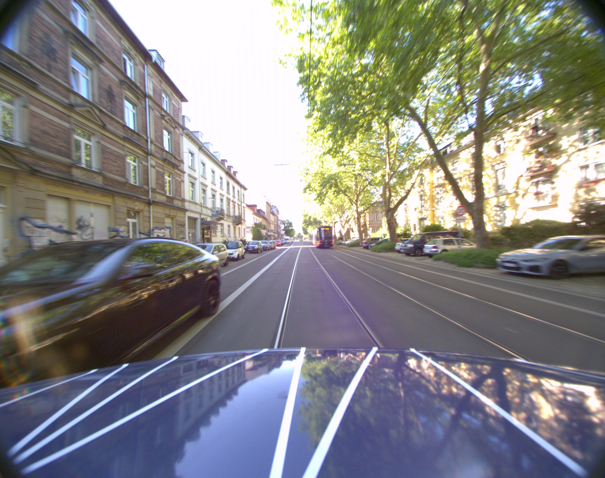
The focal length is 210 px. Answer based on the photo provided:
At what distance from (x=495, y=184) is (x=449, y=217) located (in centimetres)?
751

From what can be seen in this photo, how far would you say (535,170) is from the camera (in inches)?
714

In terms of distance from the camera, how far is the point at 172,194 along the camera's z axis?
1847cm

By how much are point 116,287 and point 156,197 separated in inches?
672

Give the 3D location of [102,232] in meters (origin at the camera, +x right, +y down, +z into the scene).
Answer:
(-11.62, -0.52, 12.24)

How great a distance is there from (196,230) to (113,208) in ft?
34.0

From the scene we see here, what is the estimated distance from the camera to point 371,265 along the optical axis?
1240 cm

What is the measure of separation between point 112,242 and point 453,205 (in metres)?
35.9

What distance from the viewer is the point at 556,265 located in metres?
7.46

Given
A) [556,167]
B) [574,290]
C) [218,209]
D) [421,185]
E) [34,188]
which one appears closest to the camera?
[574,290]

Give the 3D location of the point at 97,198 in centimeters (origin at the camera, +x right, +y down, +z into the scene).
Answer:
(-1144, -238, 1179)

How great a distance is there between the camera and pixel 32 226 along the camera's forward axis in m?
8.84

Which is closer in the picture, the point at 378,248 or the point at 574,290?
the point at 574,290

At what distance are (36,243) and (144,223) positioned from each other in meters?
6.41

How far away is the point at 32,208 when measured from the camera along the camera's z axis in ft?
28.9

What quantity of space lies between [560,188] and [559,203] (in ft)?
4.03

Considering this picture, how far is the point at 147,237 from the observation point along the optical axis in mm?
15418

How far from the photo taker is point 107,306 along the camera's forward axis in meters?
2.32

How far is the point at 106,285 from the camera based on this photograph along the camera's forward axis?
293 centimetres

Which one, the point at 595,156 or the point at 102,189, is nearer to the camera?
the point at 102,189

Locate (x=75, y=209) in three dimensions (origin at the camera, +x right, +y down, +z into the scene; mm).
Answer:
(-11619, -1650, 10830)

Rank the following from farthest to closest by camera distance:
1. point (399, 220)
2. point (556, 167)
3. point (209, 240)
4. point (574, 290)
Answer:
point (399, 220), point (209, 240), point (556, 167), point (574, 290)

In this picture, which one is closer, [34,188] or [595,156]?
[34,188]
